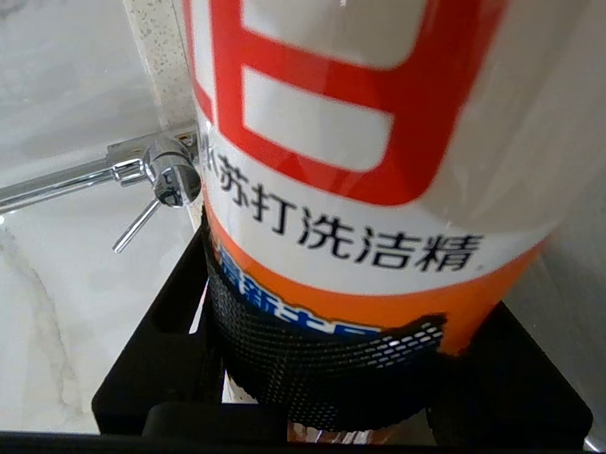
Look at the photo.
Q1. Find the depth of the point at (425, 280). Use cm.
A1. approximately 6.2 cm

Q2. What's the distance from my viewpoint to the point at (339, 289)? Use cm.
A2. approximately 6.3 cm

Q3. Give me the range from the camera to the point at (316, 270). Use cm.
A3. approximately 6.1 cm

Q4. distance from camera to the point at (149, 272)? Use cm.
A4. approximately 58.4 cm

